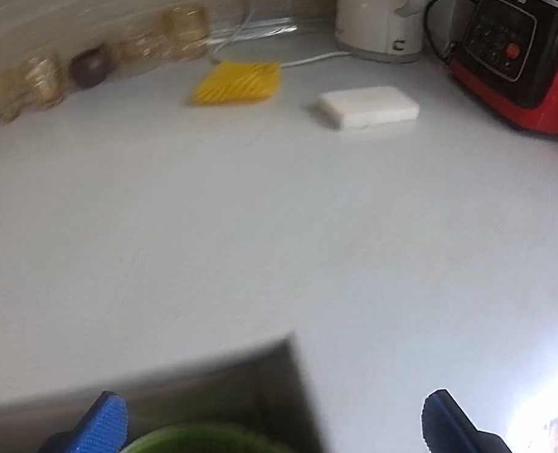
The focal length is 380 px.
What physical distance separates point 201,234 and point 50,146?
0.305 meters

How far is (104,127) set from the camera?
447 millimetres

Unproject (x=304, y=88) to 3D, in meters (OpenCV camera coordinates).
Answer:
(0.034, -0.185, 0.476)

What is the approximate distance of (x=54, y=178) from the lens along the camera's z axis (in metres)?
0.379

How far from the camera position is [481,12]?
40.9cm

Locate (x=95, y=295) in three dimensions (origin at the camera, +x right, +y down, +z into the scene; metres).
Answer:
(-0.142, 0.049, 0.262)

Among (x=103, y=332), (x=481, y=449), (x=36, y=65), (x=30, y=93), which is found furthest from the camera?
(x=30, y=93)

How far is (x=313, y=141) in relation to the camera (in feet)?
1.260

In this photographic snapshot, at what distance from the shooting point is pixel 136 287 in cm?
26.5

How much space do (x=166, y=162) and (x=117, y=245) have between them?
0.115 m

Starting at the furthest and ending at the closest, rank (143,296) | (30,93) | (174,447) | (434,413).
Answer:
(30,93) → (174,447) → (143,296) → (434,413)

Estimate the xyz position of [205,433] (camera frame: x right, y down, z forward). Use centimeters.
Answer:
(-7.3, 20.0, 32.3)

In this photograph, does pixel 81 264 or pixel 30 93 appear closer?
pixel 81 264

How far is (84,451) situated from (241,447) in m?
0.317

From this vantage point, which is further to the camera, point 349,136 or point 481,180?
point 349,136

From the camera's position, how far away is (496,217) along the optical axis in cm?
30.2

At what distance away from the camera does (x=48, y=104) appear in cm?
53.1

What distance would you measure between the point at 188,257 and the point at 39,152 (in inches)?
12.79

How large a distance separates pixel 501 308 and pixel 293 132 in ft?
0.879

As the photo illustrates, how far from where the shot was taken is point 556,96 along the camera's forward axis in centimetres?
35.8

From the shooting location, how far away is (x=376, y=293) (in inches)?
9.95

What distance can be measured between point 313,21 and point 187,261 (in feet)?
1.923

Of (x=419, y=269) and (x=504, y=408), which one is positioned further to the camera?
(x=419, y=269)
